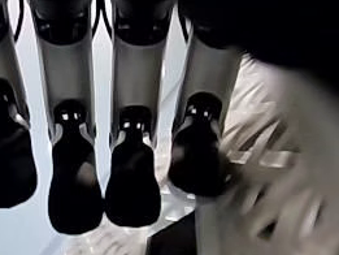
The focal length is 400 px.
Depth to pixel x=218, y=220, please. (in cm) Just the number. 6.9
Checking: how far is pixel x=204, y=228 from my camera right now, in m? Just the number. 0.070
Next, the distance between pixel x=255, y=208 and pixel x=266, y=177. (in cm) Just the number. 0.6
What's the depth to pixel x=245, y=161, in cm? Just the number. 7.5
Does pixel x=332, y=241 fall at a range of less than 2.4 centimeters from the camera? no
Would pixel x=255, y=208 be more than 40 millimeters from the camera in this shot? yes
